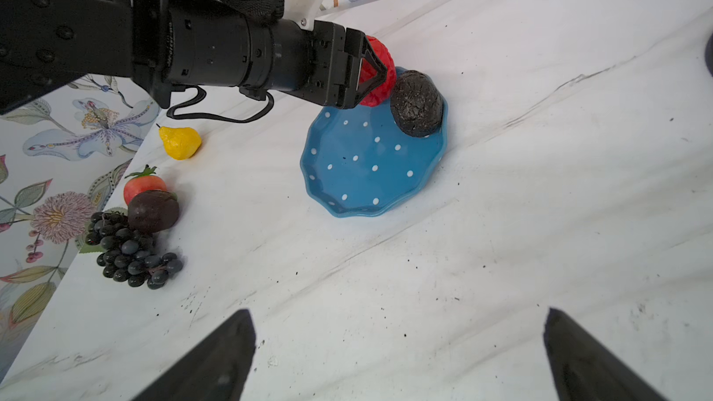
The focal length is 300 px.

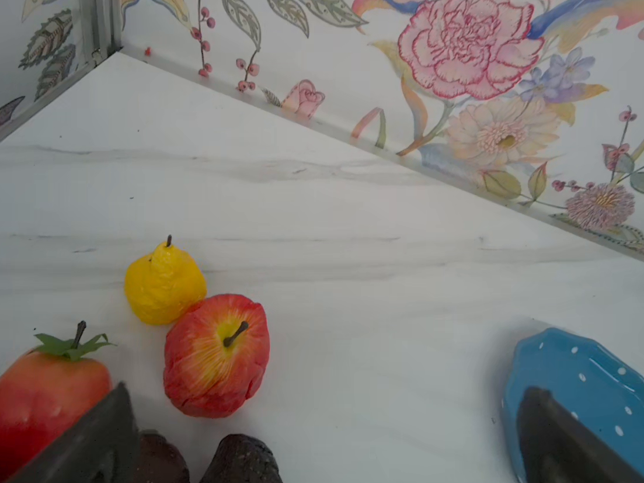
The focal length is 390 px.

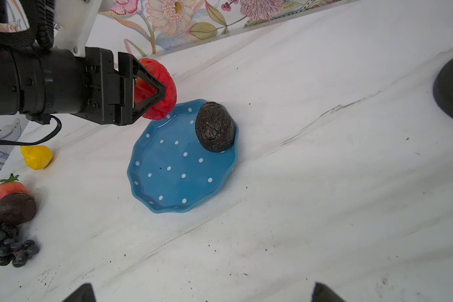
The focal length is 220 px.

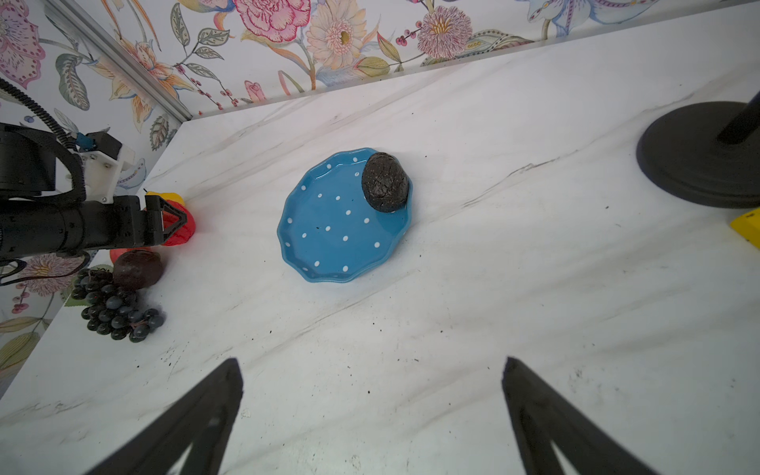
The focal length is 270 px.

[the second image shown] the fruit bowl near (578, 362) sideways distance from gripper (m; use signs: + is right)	0.244
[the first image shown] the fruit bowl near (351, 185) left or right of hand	left
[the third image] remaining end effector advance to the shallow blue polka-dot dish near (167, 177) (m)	0.258
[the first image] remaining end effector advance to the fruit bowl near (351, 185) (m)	0.245
